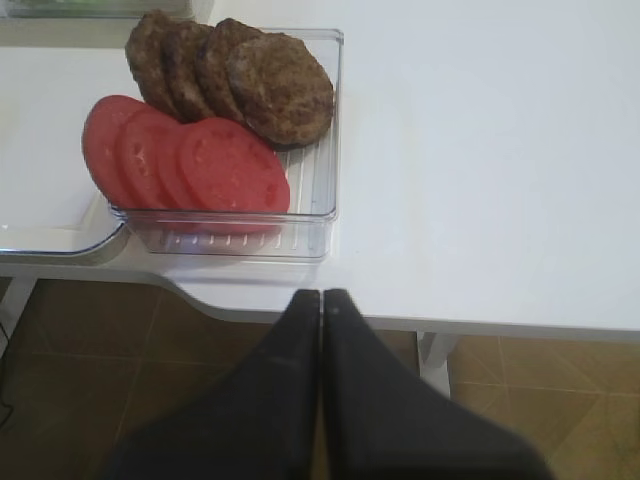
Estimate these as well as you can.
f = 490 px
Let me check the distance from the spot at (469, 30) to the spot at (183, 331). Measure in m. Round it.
My estimate is 0.97 metres.
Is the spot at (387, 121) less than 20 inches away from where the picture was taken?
yes
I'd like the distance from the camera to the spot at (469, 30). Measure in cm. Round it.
48 centimetres from the camera.
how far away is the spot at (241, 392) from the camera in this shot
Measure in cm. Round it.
The spot at (241, 392) sits about 7 centimetres away.
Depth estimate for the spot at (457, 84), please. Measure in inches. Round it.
Roughly 17 inches.
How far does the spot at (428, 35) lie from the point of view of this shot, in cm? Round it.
47 centimetres from the camera.
